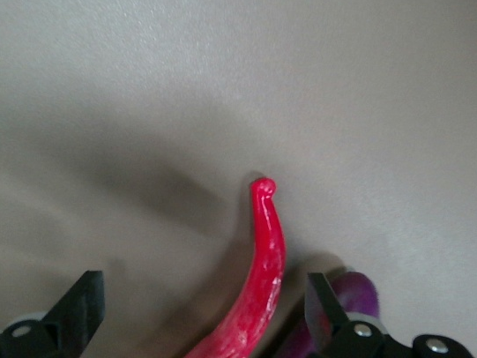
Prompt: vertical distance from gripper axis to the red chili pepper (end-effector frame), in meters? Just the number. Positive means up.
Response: -0.024

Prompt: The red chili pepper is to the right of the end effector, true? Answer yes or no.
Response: yes

